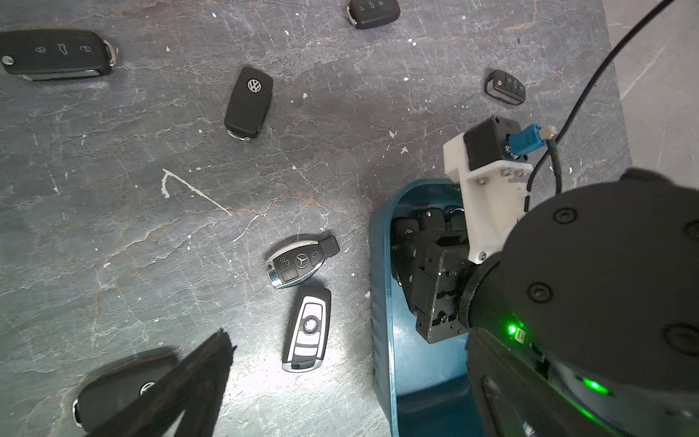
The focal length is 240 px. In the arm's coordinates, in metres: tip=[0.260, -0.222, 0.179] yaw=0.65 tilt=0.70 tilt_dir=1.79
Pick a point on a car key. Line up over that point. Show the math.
Car key: at (297, 260)
Where the gripper would land: (297, 289)
Gap right in the picture ≈ -0.001 m
Gap up in the picture ≈ 0.027 m
Picture right, in the arm's axes = (cos(yaw), sin(yaw)) = (cos(0.65), sin(0.65)) = (0.796, 0.605)
Picture up, in the arm's axes = (-sin(yaw), cos(yaw)) = (-0.605, 0.796)
Move = gap right * picture right + gap up * picture up = -0.001 * (0.796, 0.605) + 0.027 * (-0.605, 0.796) = (-0.017, 0.021) m
New position = tip + move = (0.260, -0.222) + (-0.017, 0.021) = (0.243, -0.201) m
Length of the move = sqrt((-0.017)^2 + 0.021^2) = 0.027 m
Lined up before moving (within 0.02 m)? 0.027 >= 0.02, so no
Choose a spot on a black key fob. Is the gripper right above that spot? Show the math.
Black key fob: at (248, 103)
Where the gripper would land: (297, 289)
Gap right in the picture ≈ -0.052 m
Gap up in the picture ≈ 0.169 m
Picture right, in the arm's axes = (cos(yaw), sin(yaw)) = (cos(0.65), sin(0.65)) = (0.796, 0.605)
Picture up, in the arm's axes = (-sin(yaw), cos(yaw)) = (-0.605, 0.796)
Move = gap right * picture right + gap up * picture up = -0.052 * (0.796, 0.605) + 0.169 * (-0.605, 0.796) = (-0.144, 0.103) m
New position = tip + move = (0.260, -0.222) + (-0.144, 0.103) = (0.116, -0.119) m
Length of the move = sqrt((-0.144)^2 + 0.103^2) = 0.177 m
Lined up (within 0.02 m)? 0.177 >= 0.02, so no
